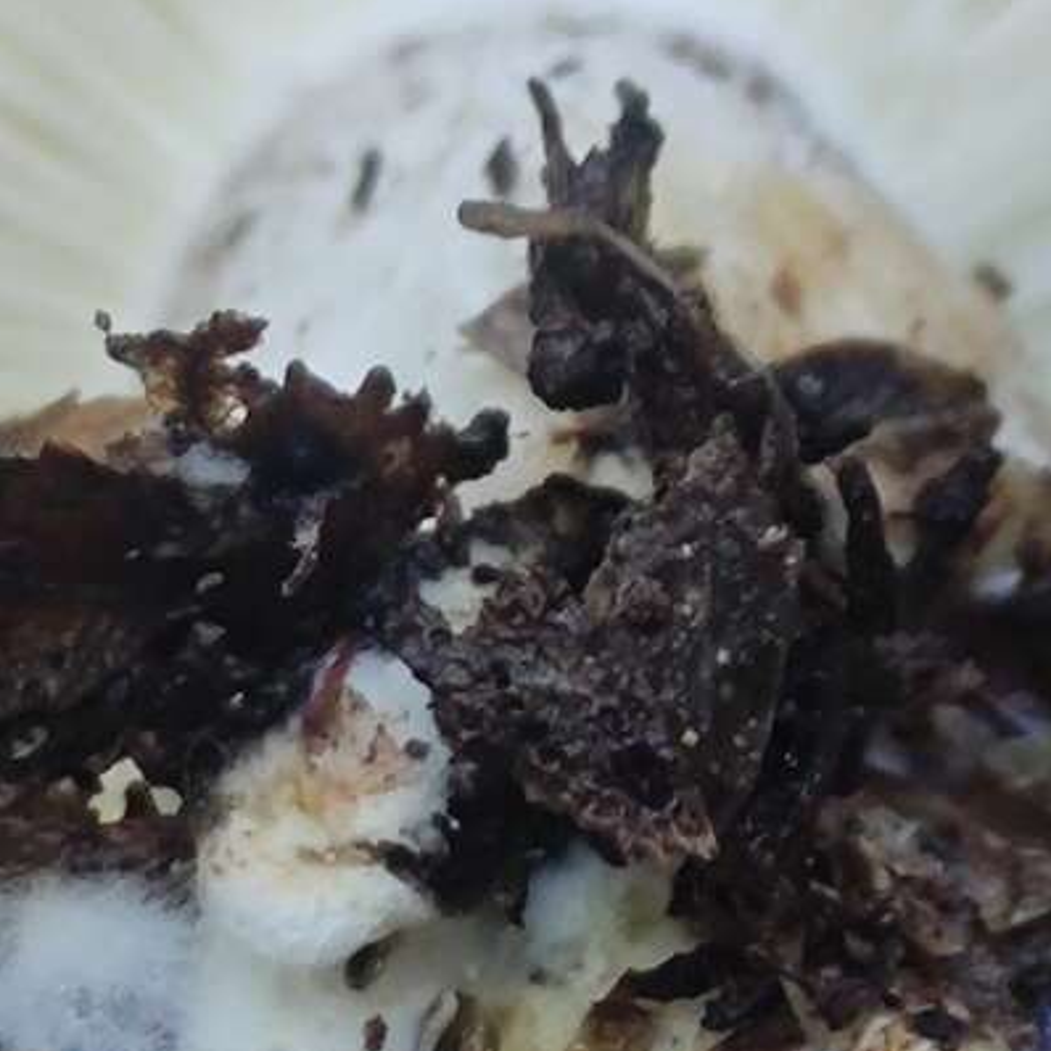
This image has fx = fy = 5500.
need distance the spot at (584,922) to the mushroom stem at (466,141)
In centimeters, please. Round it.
The estimated distance from the mushroom stem at (466,141) to the spot at (584,922) is 3 cm.
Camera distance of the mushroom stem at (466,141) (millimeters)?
The distance from the camera to the mushroom stem at (466,141) is 152 mm.
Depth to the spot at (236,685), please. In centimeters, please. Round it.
The spot at (236,685) sits 13 cm from the camera.
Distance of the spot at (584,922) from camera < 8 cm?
No.
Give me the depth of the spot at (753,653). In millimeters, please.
The camera sees the spot at (753,653) at a depth of 131 mm.
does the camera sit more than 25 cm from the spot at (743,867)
No.
